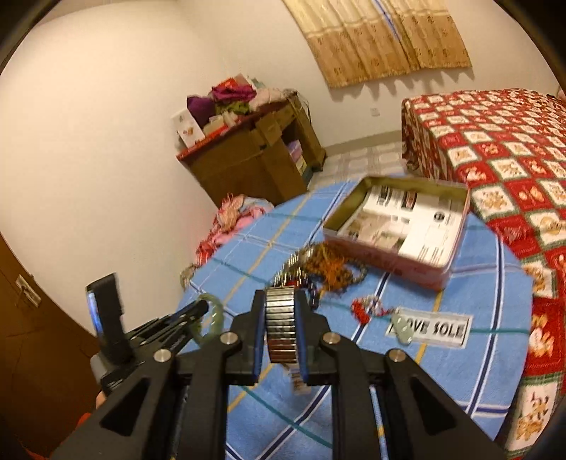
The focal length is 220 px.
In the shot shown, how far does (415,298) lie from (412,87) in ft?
7.003

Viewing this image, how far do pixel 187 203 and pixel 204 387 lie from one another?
1475 millimetres

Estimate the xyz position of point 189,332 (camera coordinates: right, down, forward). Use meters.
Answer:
(-0.082, 0.086, 0.181)

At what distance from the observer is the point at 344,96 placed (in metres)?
1.653

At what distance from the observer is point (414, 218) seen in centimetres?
28.8

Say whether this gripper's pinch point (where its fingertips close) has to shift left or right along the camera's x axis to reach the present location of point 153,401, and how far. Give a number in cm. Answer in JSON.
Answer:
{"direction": "left", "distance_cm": 3.5}

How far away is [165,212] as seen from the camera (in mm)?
1225

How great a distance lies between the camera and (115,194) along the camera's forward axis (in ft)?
3.075

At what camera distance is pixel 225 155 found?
1.226 metres

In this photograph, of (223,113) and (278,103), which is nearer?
(223,113)

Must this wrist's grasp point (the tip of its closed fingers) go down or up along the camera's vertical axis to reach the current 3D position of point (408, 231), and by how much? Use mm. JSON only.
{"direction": "up", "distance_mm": 52}

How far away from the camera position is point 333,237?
0.306 metres

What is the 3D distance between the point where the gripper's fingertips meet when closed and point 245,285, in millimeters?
261

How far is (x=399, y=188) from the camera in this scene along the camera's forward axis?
0.324 meters

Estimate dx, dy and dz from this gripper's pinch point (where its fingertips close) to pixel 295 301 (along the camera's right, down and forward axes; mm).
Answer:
(8, -6, -23)

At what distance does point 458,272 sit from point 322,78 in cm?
210.5

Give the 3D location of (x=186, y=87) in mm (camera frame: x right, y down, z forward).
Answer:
(-738, -1262, 1338)

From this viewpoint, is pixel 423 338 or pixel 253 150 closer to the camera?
pixel 423 338

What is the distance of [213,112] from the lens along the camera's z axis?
1278mm

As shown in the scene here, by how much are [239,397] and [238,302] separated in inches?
6.57

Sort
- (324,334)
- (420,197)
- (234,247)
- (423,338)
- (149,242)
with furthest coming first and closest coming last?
(149,242) → (234,247) → (420,197) → (423,338) → (324,334)

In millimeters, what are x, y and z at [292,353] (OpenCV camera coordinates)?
(8, 57, 101)

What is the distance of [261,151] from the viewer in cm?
115.6

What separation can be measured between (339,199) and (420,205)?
0.170m

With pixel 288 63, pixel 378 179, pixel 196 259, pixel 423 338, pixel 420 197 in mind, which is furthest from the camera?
pixel 288 63

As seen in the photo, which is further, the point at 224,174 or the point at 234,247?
the point at 224,174

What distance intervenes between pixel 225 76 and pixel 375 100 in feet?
4.979
